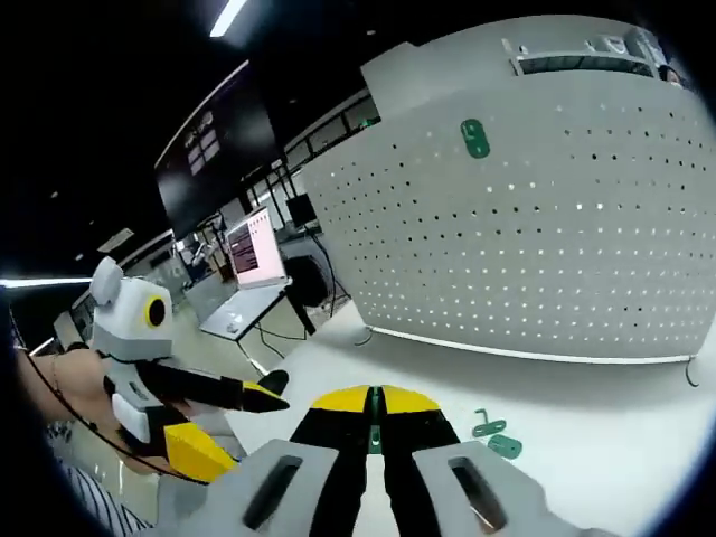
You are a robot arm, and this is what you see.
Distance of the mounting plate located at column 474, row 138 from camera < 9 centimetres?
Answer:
no
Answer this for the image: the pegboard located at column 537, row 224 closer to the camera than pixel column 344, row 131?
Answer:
yes
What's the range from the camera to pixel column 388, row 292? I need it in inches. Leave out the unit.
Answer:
16.8
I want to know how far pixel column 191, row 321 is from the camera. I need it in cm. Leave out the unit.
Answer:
366.6
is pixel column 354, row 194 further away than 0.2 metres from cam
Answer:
yes
